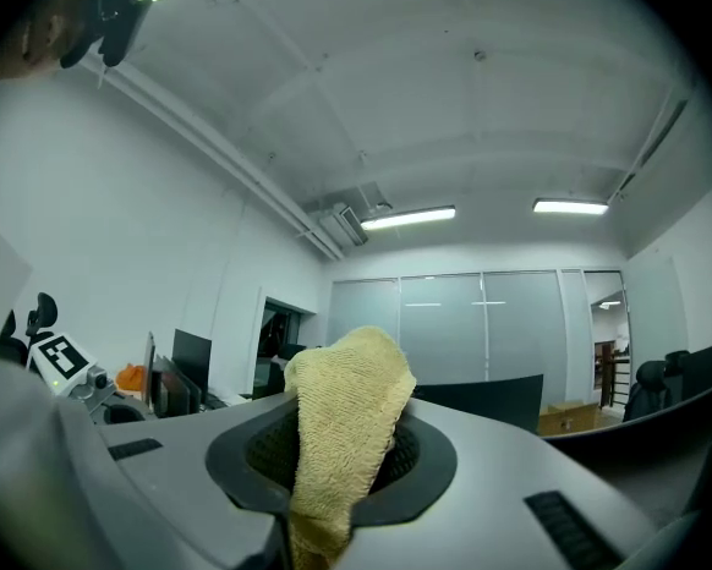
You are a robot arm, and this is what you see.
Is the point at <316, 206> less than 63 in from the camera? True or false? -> False
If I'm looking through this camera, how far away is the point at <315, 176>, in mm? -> 2496 mm
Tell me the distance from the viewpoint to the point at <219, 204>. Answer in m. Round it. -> 1.63 m
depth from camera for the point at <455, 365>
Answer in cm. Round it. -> 216 cm
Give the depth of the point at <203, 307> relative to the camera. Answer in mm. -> 1449 mm
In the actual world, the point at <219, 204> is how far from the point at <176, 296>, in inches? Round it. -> 42 in
